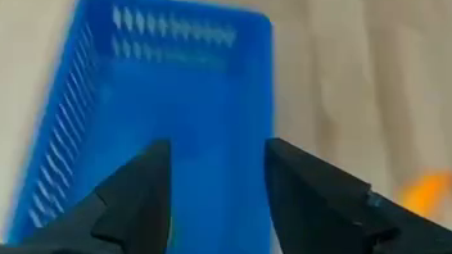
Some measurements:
Prompt: Need the left-right offset of the blue basket near (165, 75) wrt the fingertips. (Unit: centimetres) Format: JSON Positive means left.
Response: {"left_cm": 2}

Prompt: If we only count the gripper's forward direction, how far is the blue basket near (165, 75) from the fingertips in centimetres? Format: JSON
Response: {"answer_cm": 17}

